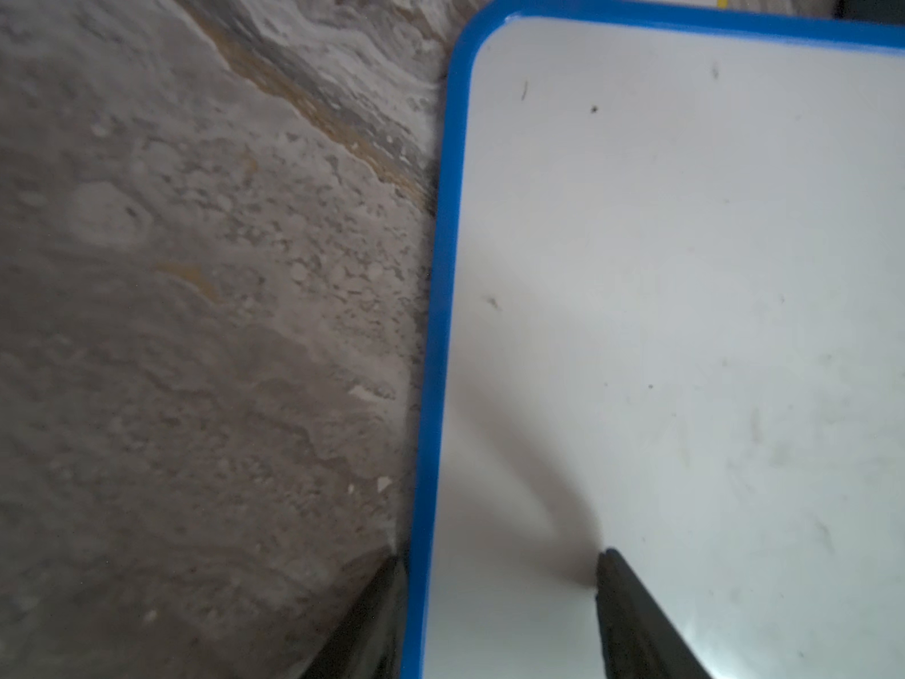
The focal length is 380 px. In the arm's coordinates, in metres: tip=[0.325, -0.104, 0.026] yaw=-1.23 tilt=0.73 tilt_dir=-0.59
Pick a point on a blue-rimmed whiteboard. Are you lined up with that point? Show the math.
Blue-rimmed whiteboard: pixel (742, 367)
Where the gripper would land, going straight down: (497, 564)
Offset right in the picture ≈ 0.051 m
Offset up in the picture ≈ 0.046 m
Picture right, in the arm's axes = (cos(yaw), sin(yaw)) = (cos(-1.23), sin(-1.23)) = (0.334, -0.942)
Picture up, in the arm's axes = (-sin(yaw), cos(yaw)) = (0.942, 0.334)
Move = offset right × picture right + offset up × picture up = 0.051 × (0.334, -0.942) + 0.046 × (0.942, 0.334) = (0.060, -0.033) m
Target = tip + move = (0.325, -0.104) + (0.060, -0.033) = (0.385, -0.137) m
Distance to move = √(0.060² + (-0.033)²) = 0.068 m
Lined up (within 0.02 m)? 0.068 ≥ 0.02, so no
